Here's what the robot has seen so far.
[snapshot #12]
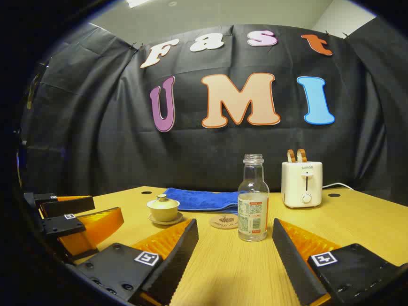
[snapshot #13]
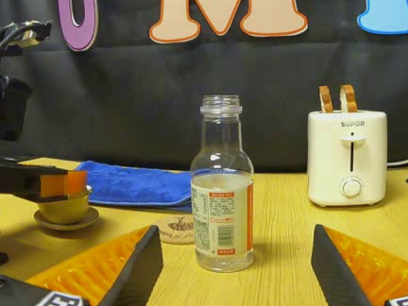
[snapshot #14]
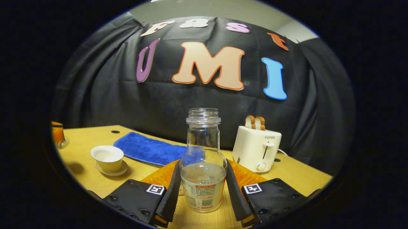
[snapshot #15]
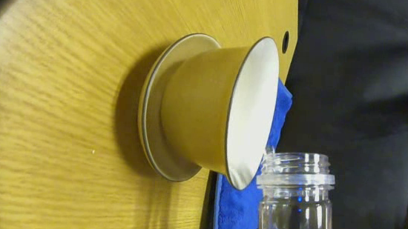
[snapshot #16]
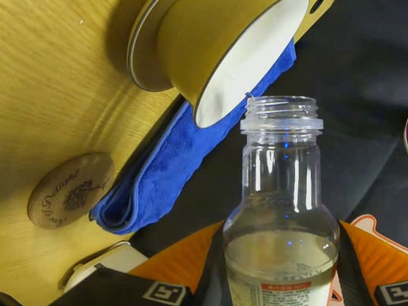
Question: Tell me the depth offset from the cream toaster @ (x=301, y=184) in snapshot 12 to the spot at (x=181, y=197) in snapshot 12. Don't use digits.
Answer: Sixteen centimetres

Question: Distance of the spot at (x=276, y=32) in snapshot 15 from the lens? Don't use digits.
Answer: Thirty-seven centimetres

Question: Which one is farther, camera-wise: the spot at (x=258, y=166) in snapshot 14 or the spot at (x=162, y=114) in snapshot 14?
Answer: The spot at (x=162, y=114) in snapshot 14

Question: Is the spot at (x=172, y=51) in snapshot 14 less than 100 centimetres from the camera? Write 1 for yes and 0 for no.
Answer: 1

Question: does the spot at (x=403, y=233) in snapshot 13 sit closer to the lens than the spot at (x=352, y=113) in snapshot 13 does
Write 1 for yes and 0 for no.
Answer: 1

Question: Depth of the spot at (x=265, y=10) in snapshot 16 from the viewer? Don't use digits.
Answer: Eight centimetres

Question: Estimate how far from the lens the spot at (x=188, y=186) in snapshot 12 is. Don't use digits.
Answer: Eighty centimetres

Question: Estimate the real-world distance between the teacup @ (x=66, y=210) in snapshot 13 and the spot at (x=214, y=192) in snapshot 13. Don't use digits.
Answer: Twenty-two centimetres

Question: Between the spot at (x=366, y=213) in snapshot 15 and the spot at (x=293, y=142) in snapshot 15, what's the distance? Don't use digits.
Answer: Twenty-four centimetres

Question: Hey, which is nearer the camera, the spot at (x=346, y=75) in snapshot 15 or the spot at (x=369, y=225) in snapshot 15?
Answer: The spot at (x=369, y=225) in snapshot 15

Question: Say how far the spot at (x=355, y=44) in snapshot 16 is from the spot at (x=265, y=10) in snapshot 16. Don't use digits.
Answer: Forty-nine centimetres

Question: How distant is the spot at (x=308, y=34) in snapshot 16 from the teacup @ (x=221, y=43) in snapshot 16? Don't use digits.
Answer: Fifty-two centimetres

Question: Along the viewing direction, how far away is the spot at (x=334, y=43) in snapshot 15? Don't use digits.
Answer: Forty-nine centimetres

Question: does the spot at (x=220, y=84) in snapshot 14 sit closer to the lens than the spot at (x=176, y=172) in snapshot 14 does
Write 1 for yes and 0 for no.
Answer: 0

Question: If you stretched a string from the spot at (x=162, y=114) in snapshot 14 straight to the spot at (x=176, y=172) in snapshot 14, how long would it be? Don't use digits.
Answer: Forty-seven centimetres

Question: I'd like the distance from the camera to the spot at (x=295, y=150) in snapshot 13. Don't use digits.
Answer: Sixty-nine centimetres

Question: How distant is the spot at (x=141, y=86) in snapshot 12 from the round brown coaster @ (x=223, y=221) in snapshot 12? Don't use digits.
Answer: One hundred two centimetres

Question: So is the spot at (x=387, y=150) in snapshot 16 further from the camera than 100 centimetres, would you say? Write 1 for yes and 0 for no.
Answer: 0

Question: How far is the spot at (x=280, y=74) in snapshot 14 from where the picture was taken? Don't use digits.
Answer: Forty-five centimetres

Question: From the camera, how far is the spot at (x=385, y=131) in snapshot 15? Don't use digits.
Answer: Forty-one centimetres

